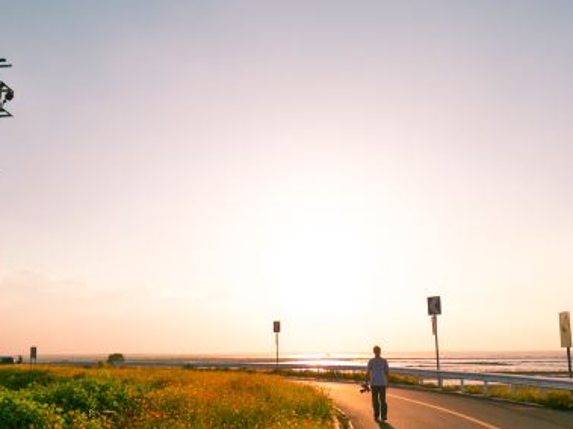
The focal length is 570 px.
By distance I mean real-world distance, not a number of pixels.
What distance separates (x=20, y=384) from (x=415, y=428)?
60.8 feet

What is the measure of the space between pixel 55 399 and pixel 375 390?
8074 mm

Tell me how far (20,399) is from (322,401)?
8070 mm

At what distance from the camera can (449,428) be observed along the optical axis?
12.6 metres

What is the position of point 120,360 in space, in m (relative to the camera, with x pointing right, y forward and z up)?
(-15.49, 52.44, -13.96)

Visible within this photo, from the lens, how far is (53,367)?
34185 millimetres

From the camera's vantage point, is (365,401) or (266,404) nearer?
(266,404)

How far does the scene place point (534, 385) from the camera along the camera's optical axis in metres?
18.5

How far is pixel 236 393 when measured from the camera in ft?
56.3

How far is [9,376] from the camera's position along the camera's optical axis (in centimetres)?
2700

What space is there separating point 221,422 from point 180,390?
5309mm

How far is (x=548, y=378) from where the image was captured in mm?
18096

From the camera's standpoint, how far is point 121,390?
1606 centimetres

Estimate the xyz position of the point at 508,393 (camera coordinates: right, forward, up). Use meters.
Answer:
(8.09, 20.18, -6.64)

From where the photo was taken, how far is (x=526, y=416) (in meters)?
14.2

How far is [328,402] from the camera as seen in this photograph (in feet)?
51.9

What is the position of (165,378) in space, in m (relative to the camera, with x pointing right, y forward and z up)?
(-5.00, 23.18, -6.94)

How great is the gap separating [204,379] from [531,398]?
12.1 meters

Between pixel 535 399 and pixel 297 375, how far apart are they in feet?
64.3
